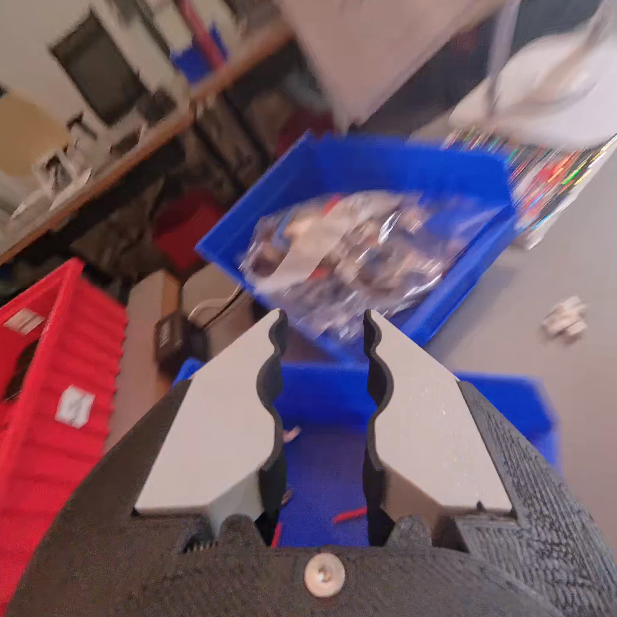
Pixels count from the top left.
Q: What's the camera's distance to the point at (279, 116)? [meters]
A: About 2.177m
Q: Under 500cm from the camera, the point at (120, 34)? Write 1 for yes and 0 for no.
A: 1
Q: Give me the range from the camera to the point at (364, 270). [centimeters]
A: About 31.6cm
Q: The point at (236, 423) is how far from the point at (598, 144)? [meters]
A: About 0.474m
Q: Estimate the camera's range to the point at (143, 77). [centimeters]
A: About 283.4cm
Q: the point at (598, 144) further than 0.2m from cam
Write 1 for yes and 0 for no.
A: 1
